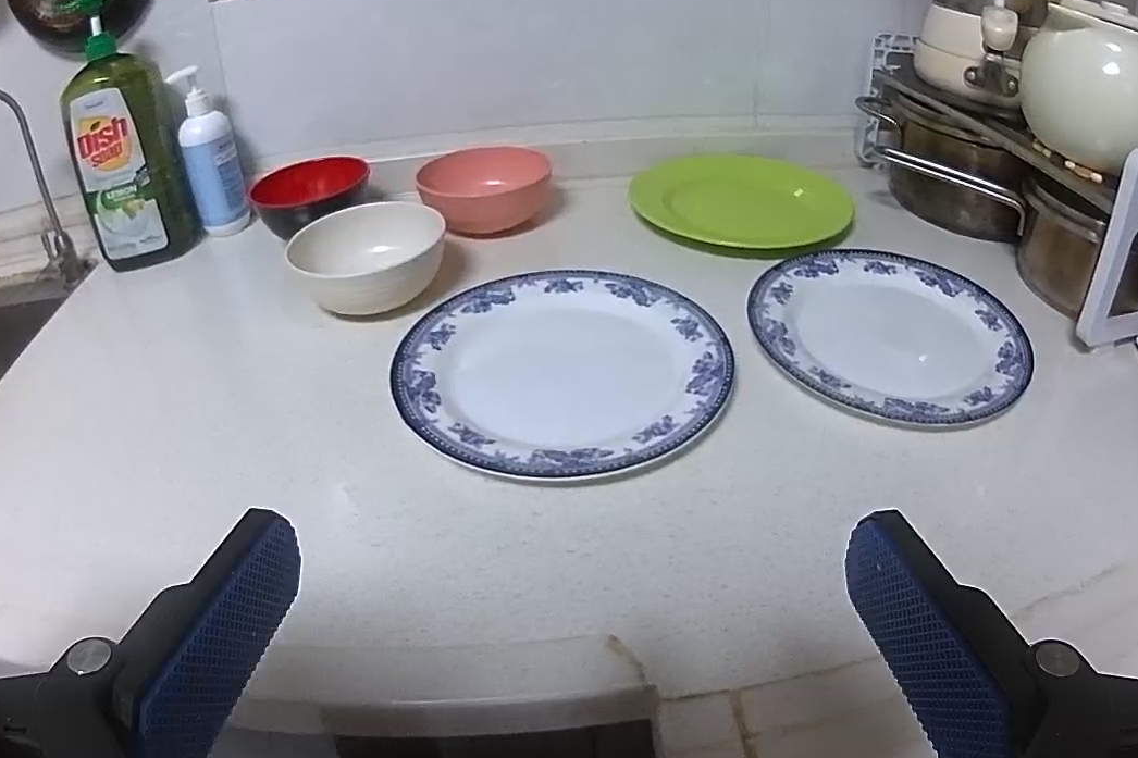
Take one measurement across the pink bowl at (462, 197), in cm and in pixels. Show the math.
Real span ≈ 10.7 cm
Edges: (420, 194), (549, 187)
Span in pixels = sqrt((549 - 420)^2 + (194 - 187)^2) = 129 px
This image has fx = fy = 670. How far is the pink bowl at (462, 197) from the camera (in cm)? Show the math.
Depth = focal length * real span / span in pixels = 670 * 10.7 / 129 = 55.6 cm
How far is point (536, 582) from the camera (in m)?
0.28
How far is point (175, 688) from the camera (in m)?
0.06
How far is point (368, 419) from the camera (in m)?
0.38
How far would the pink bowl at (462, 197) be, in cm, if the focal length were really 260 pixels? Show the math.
Depth = focal length * real span / span in pixels = 260 * 10.7 / 129 = 21.6 cm
